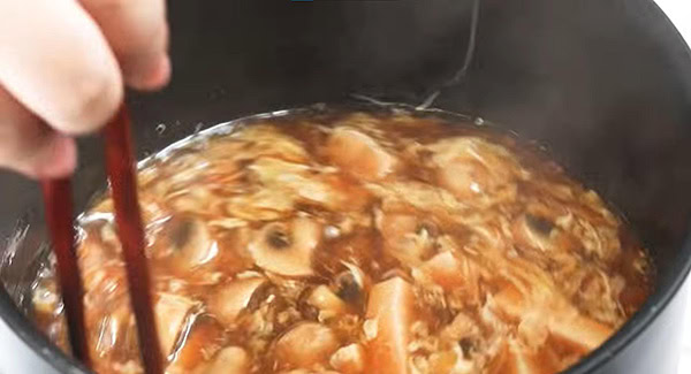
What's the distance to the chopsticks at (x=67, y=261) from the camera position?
0.612 m
